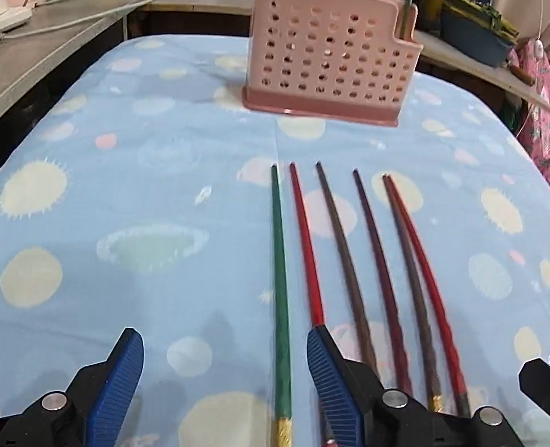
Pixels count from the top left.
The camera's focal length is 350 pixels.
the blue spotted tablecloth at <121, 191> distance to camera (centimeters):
24.7
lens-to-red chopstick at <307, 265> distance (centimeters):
22.7
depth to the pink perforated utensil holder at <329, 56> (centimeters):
31.6
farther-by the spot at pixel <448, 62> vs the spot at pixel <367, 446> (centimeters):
59.0
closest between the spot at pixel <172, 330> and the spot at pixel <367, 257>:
spot at pixel <172, 330>
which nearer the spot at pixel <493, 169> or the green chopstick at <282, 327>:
green chopstick at <282, 327>
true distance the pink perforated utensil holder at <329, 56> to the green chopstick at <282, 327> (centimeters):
26.2
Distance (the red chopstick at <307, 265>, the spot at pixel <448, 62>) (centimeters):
69.3
